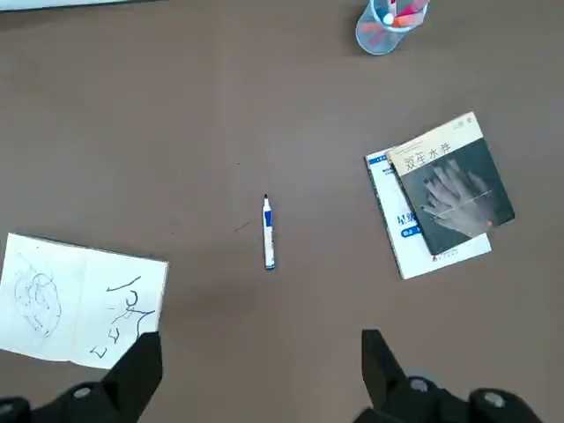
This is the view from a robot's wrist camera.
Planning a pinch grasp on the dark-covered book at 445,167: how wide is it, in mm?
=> 164
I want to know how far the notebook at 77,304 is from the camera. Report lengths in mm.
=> 614
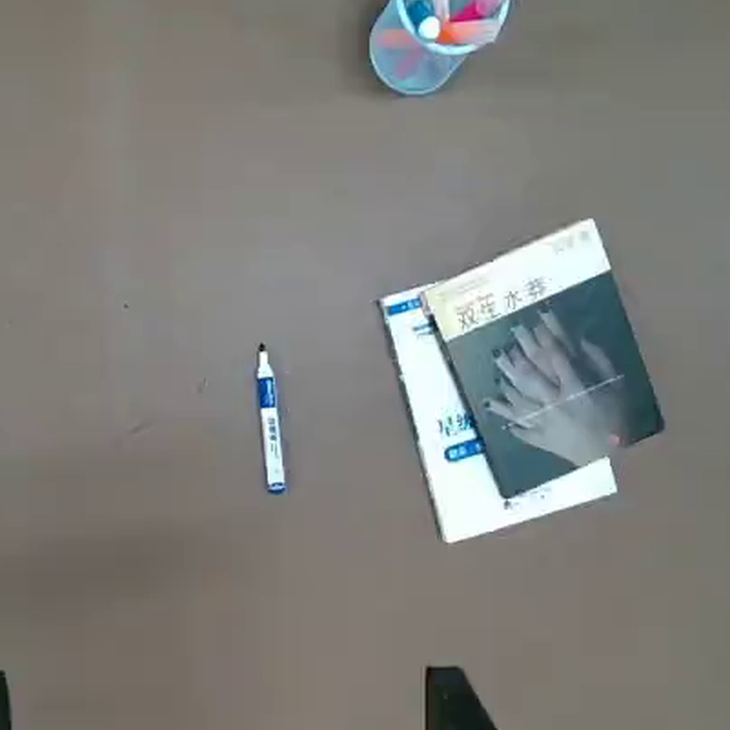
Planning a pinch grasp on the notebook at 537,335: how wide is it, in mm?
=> 165
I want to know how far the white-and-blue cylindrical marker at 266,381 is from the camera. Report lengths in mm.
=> 646
